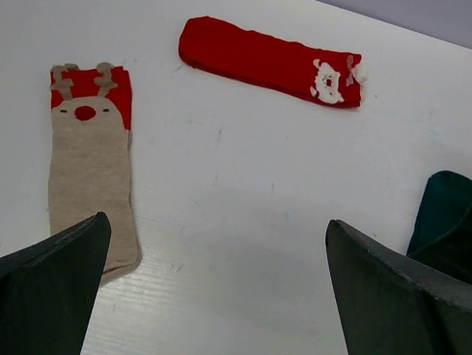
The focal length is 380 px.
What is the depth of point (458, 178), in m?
0.473
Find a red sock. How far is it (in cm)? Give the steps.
Pixel: (326, 77)
Edges: (179, 39), (362, 85)
Size in pixels = sqrt((362 - 179)**2 + (85 - 39)**2) = 189 px
Actual size ~ 23.9 cm
Depth = focal length * actual size / size in pixels = 380 * 23.9 / 189 = 48.1 cm
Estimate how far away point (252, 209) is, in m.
0.410
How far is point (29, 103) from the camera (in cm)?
41.0
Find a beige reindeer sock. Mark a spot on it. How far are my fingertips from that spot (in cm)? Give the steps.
Where the fingertips would meet: pixel (217, 226), depth ~ 14.9 cm
Beige reindeer sock: pixel (91, 99), depth ~ 40.8 cm
Forward = object depth - fingertip depth = 40.8 - 14.9 = 25.9 cm
Right of the fingertips ~ -14.7 cm
Down from the fingertips ~ -10.7 cm
Straight-line distance = sqrt(forward**2 + right**2 + down**2) = sqrt(25.9**2 + (-14.7)**2 + (-10.7)**2) = 31.6 cm
